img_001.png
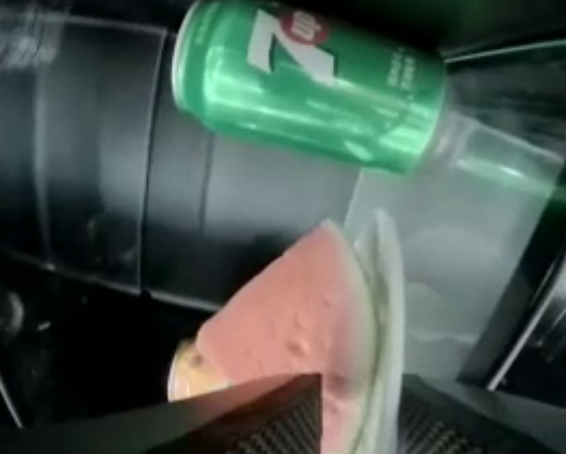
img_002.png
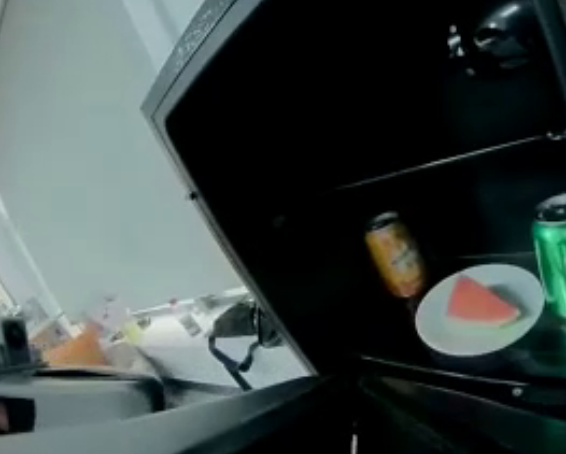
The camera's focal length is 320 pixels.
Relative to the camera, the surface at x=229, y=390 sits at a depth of 1.591 m.
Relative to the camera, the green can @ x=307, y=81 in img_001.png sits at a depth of 0.109 m.
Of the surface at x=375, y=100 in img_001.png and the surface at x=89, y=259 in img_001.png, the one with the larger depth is the surface at x=89, y=259 in img_001.png.
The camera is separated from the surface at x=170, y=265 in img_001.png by 0.308 m.
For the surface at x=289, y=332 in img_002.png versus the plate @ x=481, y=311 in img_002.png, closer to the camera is the plate @ x=481, y=311 in img_002.png.
